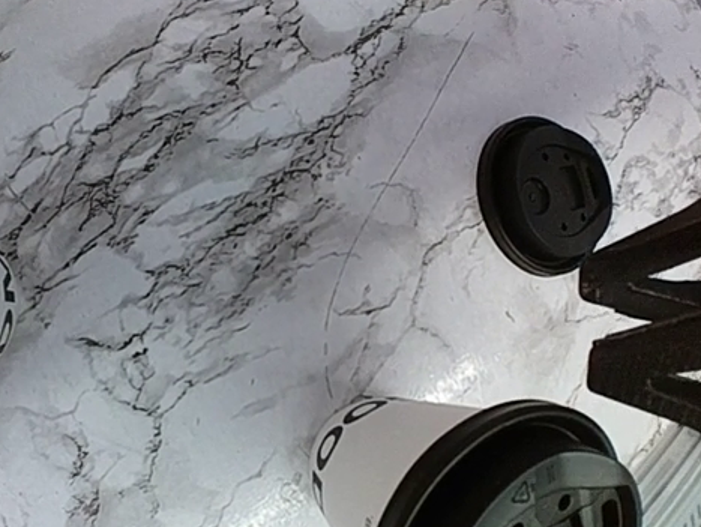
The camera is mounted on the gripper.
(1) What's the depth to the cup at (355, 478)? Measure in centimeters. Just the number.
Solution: 15
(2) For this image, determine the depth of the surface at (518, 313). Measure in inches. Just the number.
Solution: 10
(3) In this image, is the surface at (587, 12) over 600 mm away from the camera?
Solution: no
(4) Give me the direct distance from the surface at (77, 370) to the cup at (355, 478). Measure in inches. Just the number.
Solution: 5
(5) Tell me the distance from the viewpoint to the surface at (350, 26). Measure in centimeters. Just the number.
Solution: 24
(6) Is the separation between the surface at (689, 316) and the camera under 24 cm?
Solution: yes
